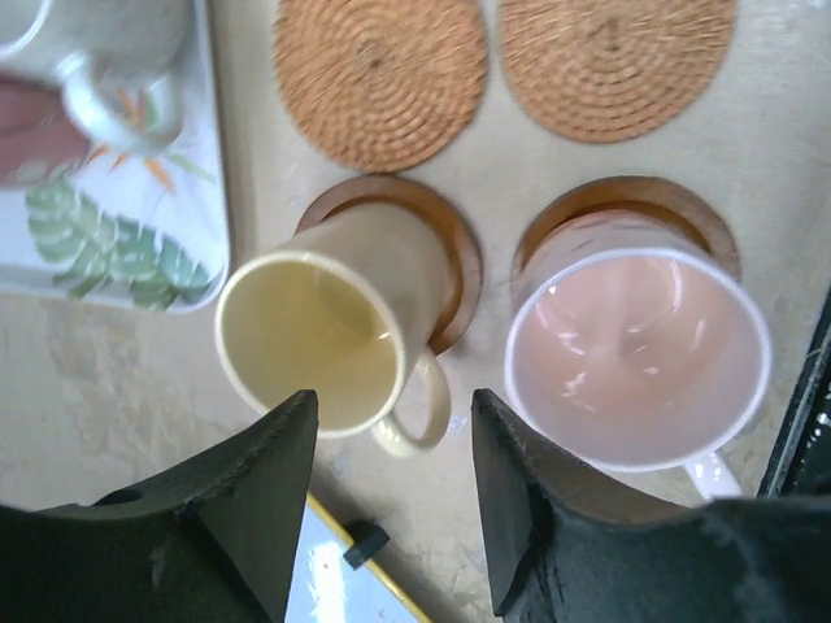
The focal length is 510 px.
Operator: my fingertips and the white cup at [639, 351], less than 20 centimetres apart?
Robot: yes
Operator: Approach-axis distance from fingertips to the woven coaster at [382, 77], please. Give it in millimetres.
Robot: 171 millimetres along the approach axis.
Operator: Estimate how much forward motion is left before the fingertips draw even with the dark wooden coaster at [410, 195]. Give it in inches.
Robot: Looks like 5.5 inches.
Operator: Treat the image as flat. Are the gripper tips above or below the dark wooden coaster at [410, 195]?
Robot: In the image, the gripper tips are below the dark wooden coaster at [410, 195].
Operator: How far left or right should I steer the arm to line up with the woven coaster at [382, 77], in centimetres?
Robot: Best guess: 1.0 centimetres left.
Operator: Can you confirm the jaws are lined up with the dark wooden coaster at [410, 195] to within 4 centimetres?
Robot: yes
